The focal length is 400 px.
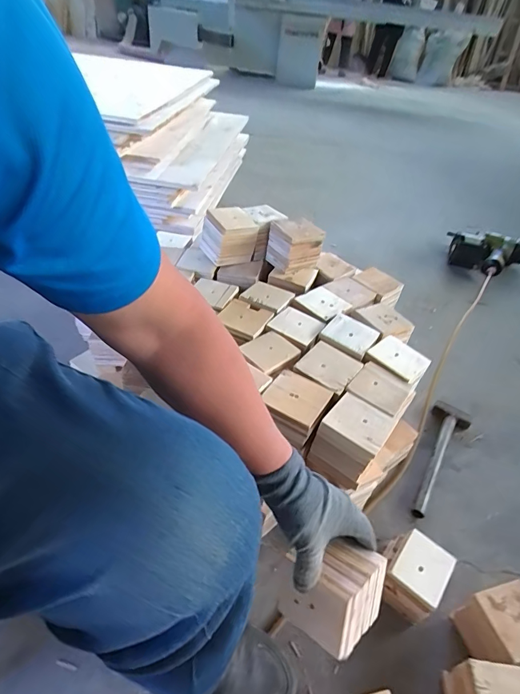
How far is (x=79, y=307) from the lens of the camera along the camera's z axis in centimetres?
29.3

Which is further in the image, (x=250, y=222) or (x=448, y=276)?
(x=448, y=276)

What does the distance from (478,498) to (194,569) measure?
789mm

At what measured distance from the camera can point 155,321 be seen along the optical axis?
1.119 feet

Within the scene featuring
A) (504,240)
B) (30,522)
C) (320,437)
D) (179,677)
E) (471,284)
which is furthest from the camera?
(504,240)

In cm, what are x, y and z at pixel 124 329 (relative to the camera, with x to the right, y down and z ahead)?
(-11.3, -1.4, 33.1)

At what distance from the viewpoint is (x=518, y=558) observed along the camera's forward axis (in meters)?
0.74

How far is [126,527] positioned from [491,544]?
0.79 meters

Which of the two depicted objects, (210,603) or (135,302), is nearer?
(210,603)

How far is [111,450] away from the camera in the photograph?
0.839 feet

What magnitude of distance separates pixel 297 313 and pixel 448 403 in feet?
1.66

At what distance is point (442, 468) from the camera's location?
2.877 ft

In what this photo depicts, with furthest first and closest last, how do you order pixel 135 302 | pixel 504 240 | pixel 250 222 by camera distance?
pixel 504 240
pixel 250 222
pixel 135 302

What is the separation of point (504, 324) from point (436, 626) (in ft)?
3.36

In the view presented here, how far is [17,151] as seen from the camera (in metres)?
0.18

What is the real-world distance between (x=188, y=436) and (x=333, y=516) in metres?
0.26

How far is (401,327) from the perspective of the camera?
0.80 meters

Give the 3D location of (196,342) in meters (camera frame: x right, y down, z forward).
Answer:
(-0.060, -0.005, 0.378)

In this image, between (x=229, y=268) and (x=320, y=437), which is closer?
(x=320, y=437)

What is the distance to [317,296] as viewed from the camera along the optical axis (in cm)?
83.4

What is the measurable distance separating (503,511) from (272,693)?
56.9cm

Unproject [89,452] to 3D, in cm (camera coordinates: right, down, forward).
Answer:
(-10.9, 6.8, 25.5)

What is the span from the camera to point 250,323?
29.67 inches
